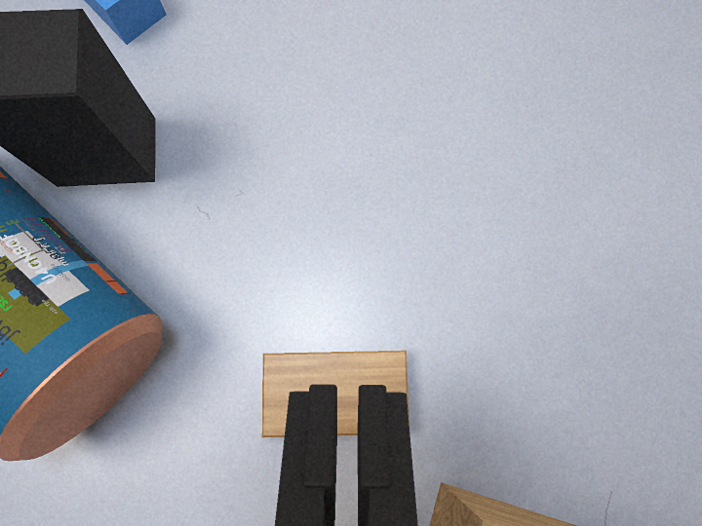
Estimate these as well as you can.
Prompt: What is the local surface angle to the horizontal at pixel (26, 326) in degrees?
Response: 14

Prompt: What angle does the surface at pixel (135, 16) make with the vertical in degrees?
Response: 0

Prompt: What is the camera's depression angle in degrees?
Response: 78

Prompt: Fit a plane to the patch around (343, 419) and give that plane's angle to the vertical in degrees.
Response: 90

